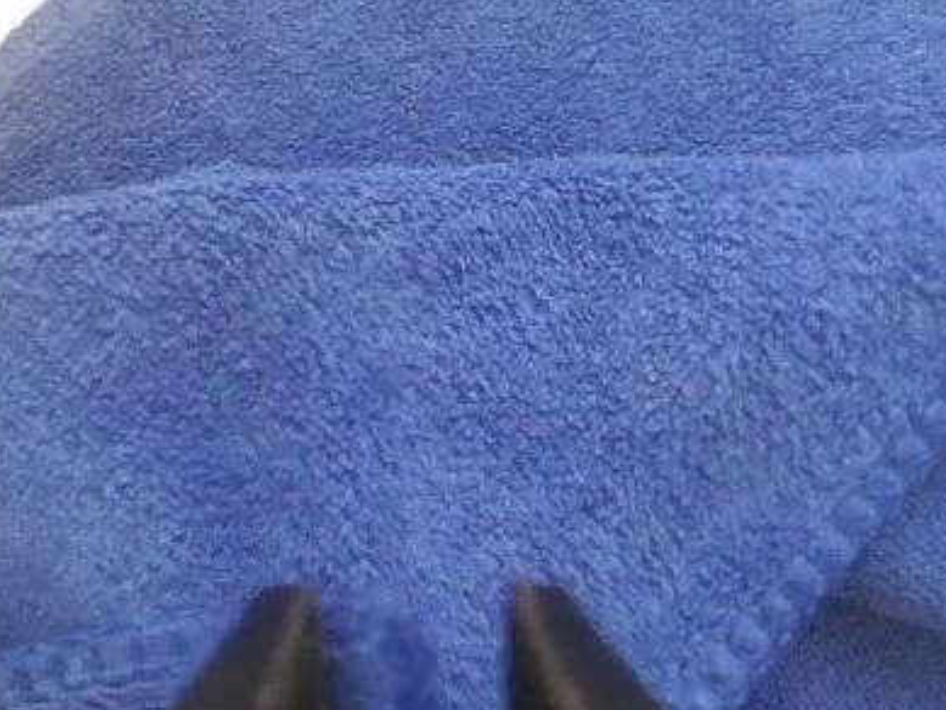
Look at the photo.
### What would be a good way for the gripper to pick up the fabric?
Pinch a raised edge or fold between the two fingers and lift slowly, so the soft cloth doesn't slip out.

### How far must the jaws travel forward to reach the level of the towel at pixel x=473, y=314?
0.031 meters

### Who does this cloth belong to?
The photo doesn't show who owns it, so I can't tell.

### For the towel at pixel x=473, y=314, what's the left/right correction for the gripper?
0.007 meters to the right

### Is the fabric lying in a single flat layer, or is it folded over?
It is folded over, with one layer lying on top of another.

